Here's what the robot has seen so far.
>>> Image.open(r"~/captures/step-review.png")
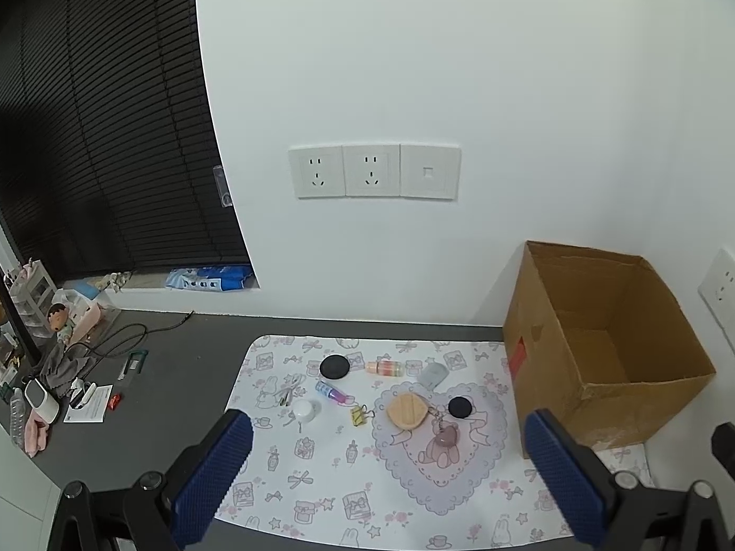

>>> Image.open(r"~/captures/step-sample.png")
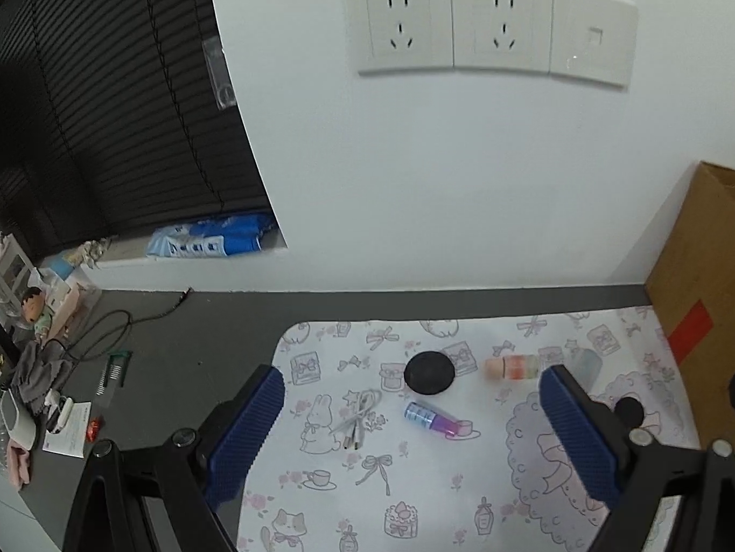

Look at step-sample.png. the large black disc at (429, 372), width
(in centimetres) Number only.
5.6
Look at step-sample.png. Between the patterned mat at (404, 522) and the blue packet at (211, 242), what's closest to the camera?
patterned mat
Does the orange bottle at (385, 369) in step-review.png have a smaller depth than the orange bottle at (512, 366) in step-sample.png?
No.
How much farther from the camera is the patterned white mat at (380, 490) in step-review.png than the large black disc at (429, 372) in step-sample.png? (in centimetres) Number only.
8.9
